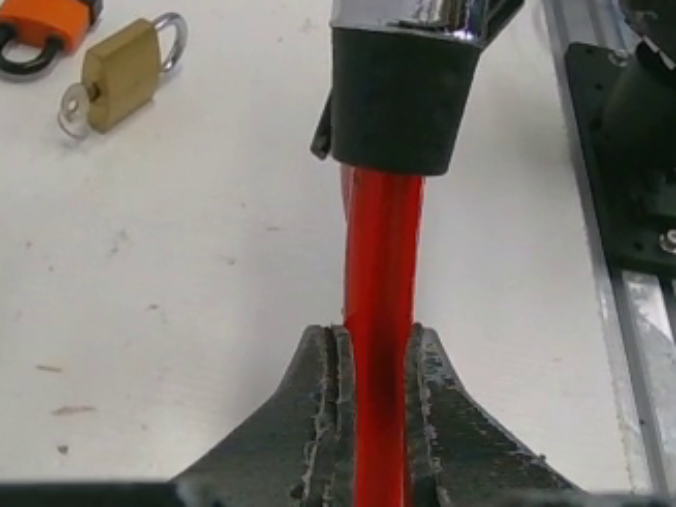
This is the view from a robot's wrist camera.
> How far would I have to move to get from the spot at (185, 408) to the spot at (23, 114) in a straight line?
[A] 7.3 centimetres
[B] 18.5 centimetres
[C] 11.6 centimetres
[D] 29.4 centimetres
B
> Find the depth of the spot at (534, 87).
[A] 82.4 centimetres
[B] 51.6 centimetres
B
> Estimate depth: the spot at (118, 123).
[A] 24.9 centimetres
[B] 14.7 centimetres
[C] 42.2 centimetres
C
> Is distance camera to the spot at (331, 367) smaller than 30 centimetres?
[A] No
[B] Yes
B
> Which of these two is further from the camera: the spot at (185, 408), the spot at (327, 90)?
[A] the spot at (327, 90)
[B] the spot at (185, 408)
A
